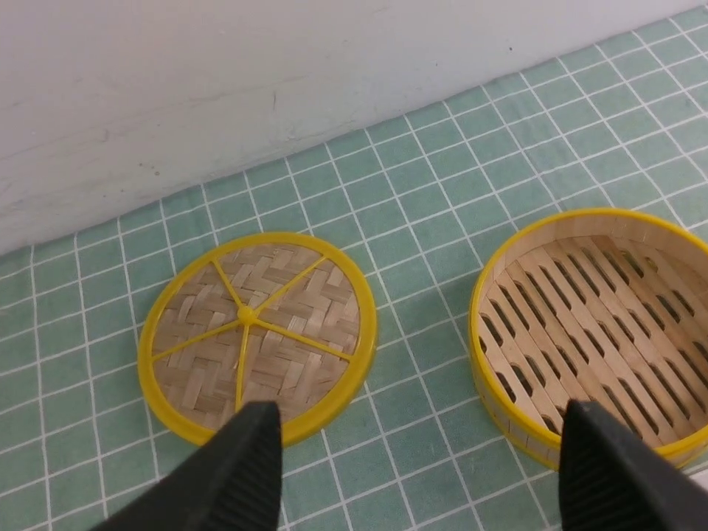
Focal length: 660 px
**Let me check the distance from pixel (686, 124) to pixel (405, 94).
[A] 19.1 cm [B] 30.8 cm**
B

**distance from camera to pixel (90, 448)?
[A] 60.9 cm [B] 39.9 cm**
A

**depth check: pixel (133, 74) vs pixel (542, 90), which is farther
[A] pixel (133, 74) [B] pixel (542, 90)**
B

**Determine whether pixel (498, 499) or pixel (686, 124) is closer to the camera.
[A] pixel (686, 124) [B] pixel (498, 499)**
B

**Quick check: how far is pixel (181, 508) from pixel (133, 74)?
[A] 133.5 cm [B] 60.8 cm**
B

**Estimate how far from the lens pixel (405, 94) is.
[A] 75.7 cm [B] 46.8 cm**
A

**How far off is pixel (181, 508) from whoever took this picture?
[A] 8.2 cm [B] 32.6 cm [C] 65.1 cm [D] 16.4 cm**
A

